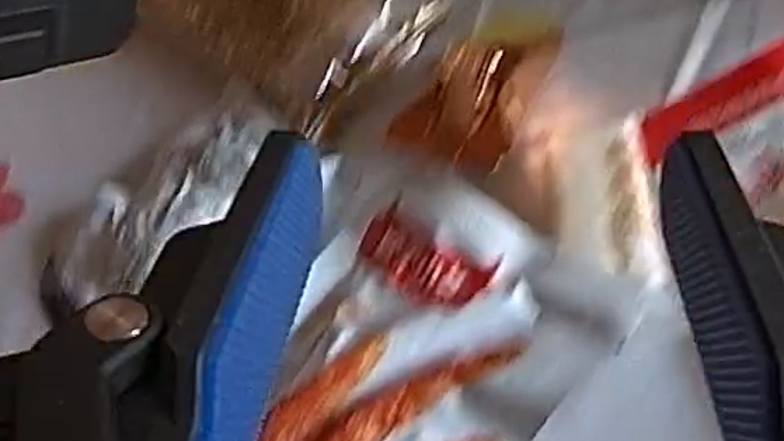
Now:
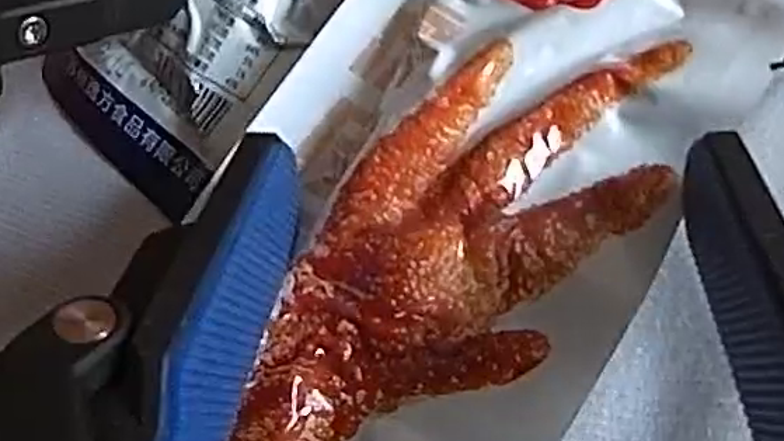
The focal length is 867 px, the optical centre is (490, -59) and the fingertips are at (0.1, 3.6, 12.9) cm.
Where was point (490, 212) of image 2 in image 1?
out of view
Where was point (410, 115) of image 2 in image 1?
[307, 380]
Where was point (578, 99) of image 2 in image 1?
[427, 384]
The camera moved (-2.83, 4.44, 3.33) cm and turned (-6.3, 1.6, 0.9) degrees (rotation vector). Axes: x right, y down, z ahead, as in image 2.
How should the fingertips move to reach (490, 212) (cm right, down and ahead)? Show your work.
Same point in image 1: out of view, so can't triangulate
Depth ≈ 11.0 cm
Right of the camera ≈ 0.0 cm
Down from the camera ≈ 3.6 cm
From the fingertips = (right, down, depth) - fingertips = (0.0, 3.6, 11.0) - (0.1, 3.6, 12.9) = (-0.1, 0.0, -1.9) cm
Between the fingers? yes
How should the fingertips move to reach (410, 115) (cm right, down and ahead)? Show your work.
Same point in image 1: (307, 380)
Lens distortion: too large to triangulate
Depth ≈ 12.0 cm
Right of the camera = (x - centre x) * depth / focal length = (410 - 490) * 12.0 / 867 = -1.1 cm
Down from the camera = (y - centre y) * depth / focal length = (115 - (-59)) * 12.0 / 867 = 2.4 cm
From the fingertips = (right, down, depth) - fingertips = (-1.1, 2.4, 12.0) - (0.1, 3.6, 12.9) = (-1.2, -1.2, -0.9) cm
Between the fingers? maybe
